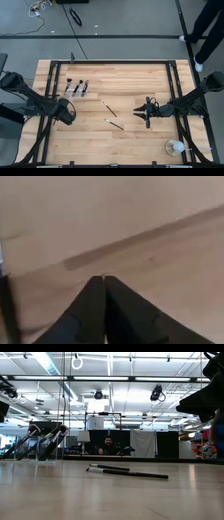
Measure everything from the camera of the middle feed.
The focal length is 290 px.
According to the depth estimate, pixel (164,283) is 0.137 meters from the camera.
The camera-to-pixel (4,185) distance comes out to 0.129 meters.
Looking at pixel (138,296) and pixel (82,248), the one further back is pixel (82,248).
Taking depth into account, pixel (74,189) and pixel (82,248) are 0.028 meters apart.
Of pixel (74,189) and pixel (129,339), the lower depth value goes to pixel (129,339).
